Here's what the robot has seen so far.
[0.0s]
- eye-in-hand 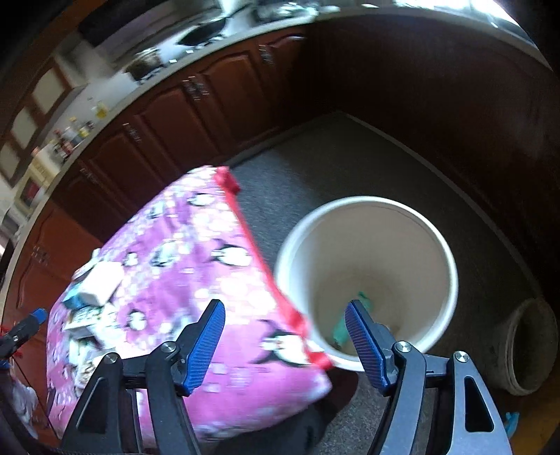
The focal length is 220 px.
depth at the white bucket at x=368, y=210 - 35 centimetres
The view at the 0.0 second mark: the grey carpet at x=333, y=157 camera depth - 110 centimetres
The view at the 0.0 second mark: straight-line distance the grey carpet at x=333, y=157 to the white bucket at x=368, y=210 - 88 centimetres
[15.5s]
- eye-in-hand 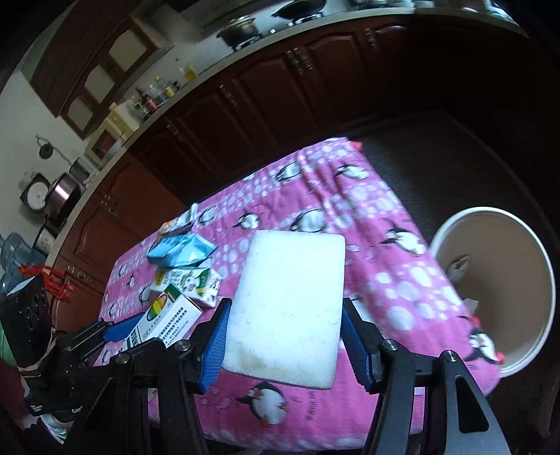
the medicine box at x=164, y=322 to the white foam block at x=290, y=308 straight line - 12 centimetres
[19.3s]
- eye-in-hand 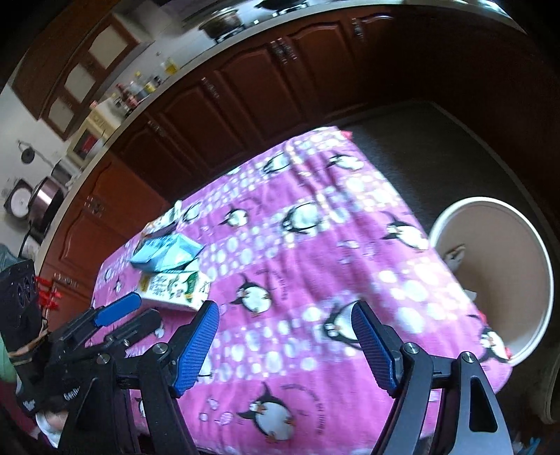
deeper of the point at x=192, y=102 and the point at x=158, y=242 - The point at x=192, y=102
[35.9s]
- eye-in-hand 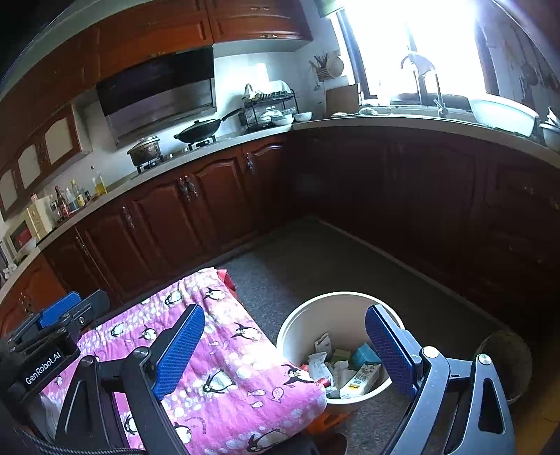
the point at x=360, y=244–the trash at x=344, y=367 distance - 100 centimetres
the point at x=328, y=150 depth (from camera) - 118 centimetres
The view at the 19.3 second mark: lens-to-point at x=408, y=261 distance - 17 centimetres
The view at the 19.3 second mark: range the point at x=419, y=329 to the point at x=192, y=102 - 129 centimetres
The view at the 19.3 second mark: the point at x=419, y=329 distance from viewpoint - 12 centimetres
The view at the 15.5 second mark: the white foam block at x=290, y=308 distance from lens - 11 centimetres
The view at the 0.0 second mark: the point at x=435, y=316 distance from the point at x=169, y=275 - 39 centimetres
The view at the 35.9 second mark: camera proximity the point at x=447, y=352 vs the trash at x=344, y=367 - The trash at x=344, y=367
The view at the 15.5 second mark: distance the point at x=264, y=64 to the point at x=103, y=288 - 139 centimetres
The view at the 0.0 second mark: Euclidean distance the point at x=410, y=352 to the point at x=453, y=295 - 26 centimetres
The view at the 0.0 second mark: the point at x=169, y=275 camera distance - 28 centimetres
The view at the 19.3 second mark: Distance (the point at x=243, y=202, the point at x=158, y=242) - 15 centimetres
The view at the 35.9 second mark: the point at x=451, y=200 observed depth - 67 centimetres
